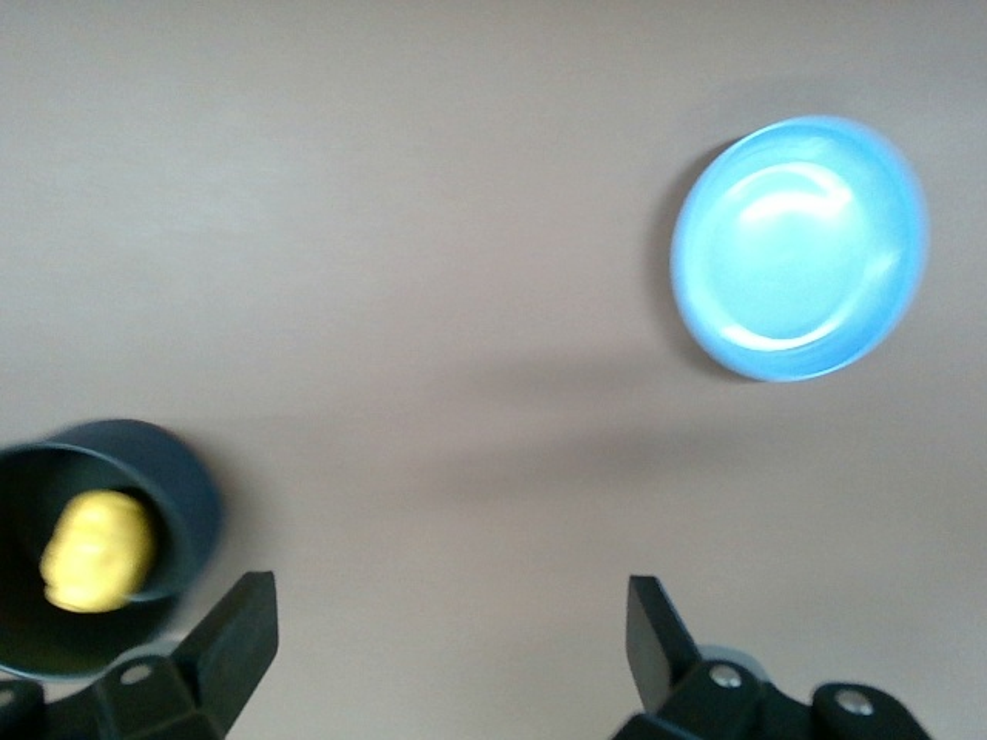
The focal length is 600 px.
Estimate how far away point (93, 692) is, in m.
0.103
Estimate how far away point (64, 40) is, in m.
0.417
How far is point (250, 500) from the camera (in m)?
0.481
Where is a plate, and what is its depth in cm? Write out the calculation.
Location: (799, 248)
Endpoints: (672, 291), (924, 207)
Size in pixels = √((924 - 672)² + (291 - 207)²) = 266 px
True size ≈ 20.7 cm
Depth = focal length · true size / size in pixels = 600 · 20.7 / 266 = 46.7 cm
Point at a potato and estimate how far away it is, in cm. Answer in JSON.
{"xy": [97, 552], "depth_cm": 40.5}
